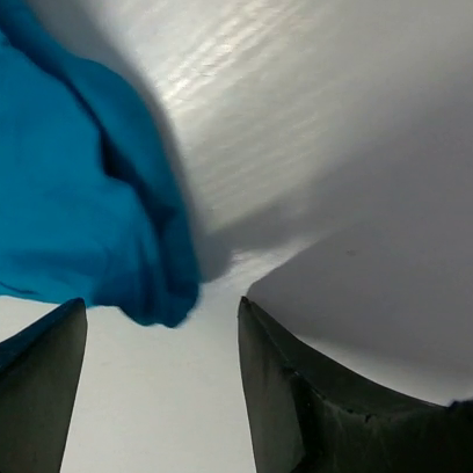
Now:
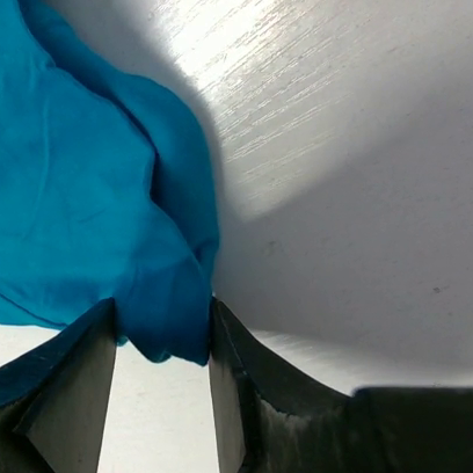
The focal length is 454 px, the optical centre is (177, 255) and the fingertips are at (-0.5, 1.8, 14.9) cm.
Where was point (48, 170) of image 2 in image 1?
[14, 146]
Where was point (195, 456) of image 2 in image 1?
[167, 423]
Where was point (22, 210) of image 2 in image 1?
out of view
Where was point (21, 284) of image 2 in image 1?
out of view
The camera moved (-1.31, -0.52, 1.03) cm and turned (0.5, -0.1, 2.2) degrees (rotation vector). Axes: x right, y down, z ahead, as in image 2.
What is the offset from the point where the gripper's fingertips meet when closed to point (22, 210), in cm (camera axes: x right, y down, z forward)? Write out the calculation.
In image 1: out of view, so can't triangulate
Estimated depth ≈ 16.3 cm
Right of the camera = (x - centre x) · depth / focal length = (22 - 177) · 16.3 / 454 = -5.6 cm
Down from the camera = (y - centre y) · depth / focal length = (210 - 255) · 16.3 / 454 = -1.6 cm
From the fingertips = (right, down, depth) - fingertips = (-5.6, -1.6, 16.3) - (-0.5, 1.8, 14.9) = (-5.1, -3.4, 1.4) cm
If I closed now, would that point be between the fingertips? no
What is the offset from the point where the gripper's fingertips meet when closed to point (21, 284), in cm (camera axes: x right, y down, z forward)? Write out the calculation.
In image 1: out of view, so can't triangulate
Estimated depth ≈ 18.3 cm
Right of the camera = (x - centre x) · depth / focal length = (21 - 177) · 18.3 / 454 = -6.3 cm
Down from the camera = (y - centre y) · depth / focal length = (284 - 255) · 18.3 / 454 = 1.2 cm
From the fingertips = (right, down, depth) - fingertips = (-6.3, 1.2, 18.3) - (-0.5, 1.8, 14.9) = (-5.8, -0.6, 3.4) cm
If I closed now, would that point be between the fingertips? no
